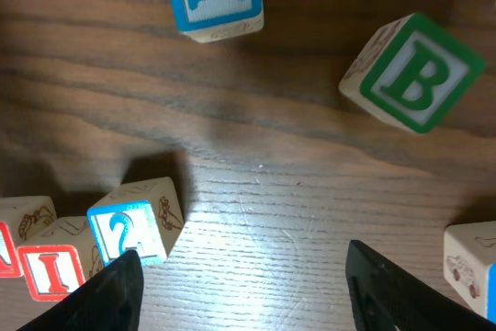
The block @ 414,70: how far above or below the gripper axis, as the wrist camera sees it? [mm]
up by 59mm
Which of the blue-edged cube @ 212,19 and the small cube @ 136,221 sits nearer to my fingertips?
the small cube
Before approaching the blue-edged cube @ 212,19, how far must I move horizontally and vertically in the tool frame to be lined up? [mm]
left by 8mm; up by 74mm
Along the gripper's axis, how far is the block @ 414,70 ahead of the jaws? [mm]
30mm
